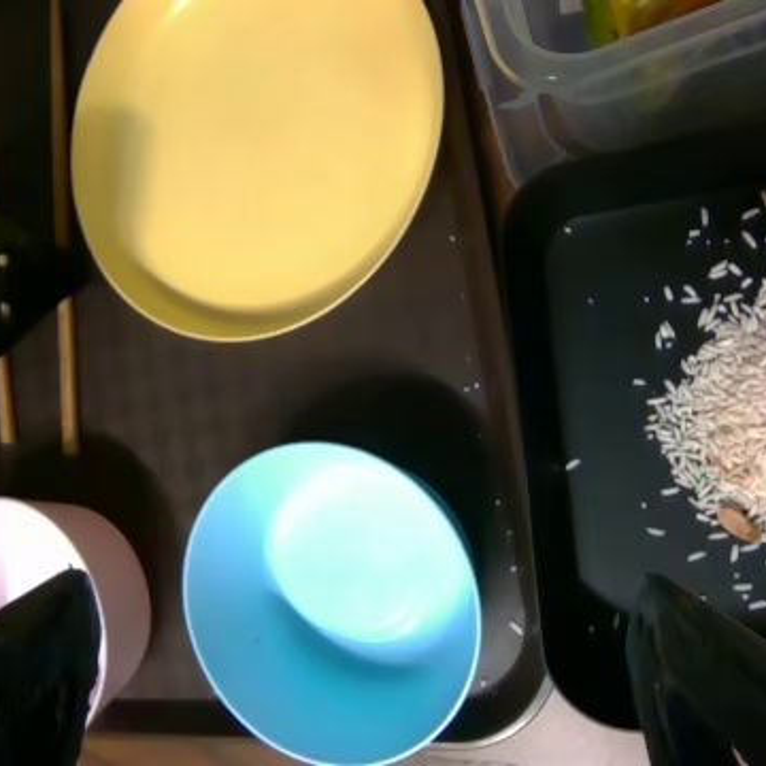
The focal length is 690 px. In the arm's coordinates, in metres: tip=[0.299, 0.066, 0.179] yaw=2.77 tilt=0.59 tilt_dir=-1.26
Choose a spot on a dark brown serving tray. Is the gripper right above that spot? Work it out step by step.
Dark brown serving tray: at (388, 381)
Spot straight below the gripper: (538, 484)
Error right in the image ≈ -0.065 m
Error up in the image ≈ 0.038 m
Image right, in the arm's axes = (cos(yaw), sin(yaw)) = (cos(2.77), sin(2.77)) = (-0.932, 0.363)
Image up, in the arm's axes = (-sin(yaw), cos(yaw)) = (-0.363, -0.932)
Move = error right · image right + error up · image up = -0.065 · (-0.932, 0.363) + 0.038 · (-0.363, -0.932) = (0.047, -0.059) m
Goal = tip + move = (0.299, 0.066) + (0.047, -0.059) = (0.346, 0.007) m
Length of the move = √(0.047² + (-0.059)²) = 0.075 m
Lined up (within 0.02 m)? 0.075 ≥ 0.02, so no
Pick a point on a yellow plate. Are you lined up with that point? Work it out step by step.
Yellow plate: at (260, 115)
Spot straight below the gripper: (538, 484)
Error right in the image ≈ -0.125 m
Error up in the image ≈ 0.158 m
Image right, in the arm's axes = (cos(yaw), sin(yaw)) = (cos(2.77), sin(2.77)) = (-0.932, 0.363)
Image up, in the arm's axes = (-sin(yaw), cos(yaw)) = (-0.363, -0.932)
Move = error right · image right + error up · image up = -0.125 · (-0.932, 0.363) + 0.158 · (-0.363, -0.932) = (0.059, -0.193) m
Goal = tip + move = (0.299, 0.066) + (0.059, -0.193) = (0.358, -0.127) m
Length of the move = √(0.059² + (-0.193)²) = 0.202 m
Lined up (within 0.02 m)? 0.202 ≥ 0.02, so no
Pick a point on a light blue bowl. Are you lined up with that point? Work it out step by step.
Light blue bowl: at (330, 596)
Spot straight below the gripper: (538, 484)
Error right in the image ≈ -0.089 m
Error up in the image ≈ -0.054 m
Image right, in the arm's axes = (cos(yaw), sin(yaw)) = (cos(2.77), sin(2.77)) = (-0.932, 0.363)
Image up, in the arm's axes = (-sin(yaw), cos(yaw)) = (-0.363, -0.932)
Move = error right · image right + error up · image up = -0.089 · (-0.932, 0.363) + (-0.054) · (-0.363, -0.932) = (0.103, 0.018) m
Goal = tip + move = (0.299, 0.066) + (0.103, 0.018) = (0.402, 0.084) m
Length of the move = √(0.103² + 0.018²) = 0.105 m
Lined up (within 0.02 m)? 0.105 ≥ 0.02, so no
